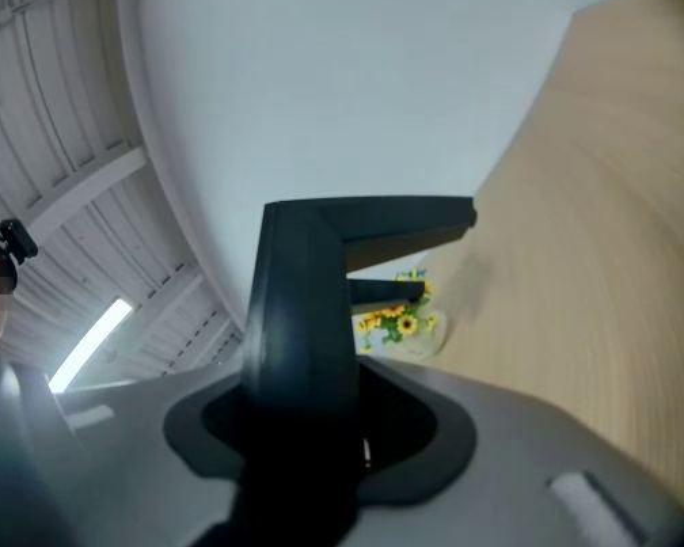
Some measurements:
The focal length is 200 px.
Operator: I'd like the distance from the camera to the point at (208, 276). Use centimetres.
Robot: 211.6cm from the camera.
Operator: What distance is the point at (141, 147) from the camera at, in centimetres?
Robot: That's 84.5cm.
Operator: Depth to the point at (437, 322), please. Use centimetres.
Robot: 35.8cm or so.
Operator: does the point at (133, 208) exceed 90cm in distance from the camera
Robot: Yes.
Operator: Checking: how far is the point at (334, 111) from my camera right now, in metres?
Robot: 0.535m from the camera.
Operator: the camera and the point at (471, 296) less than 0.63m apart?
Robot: Yes.
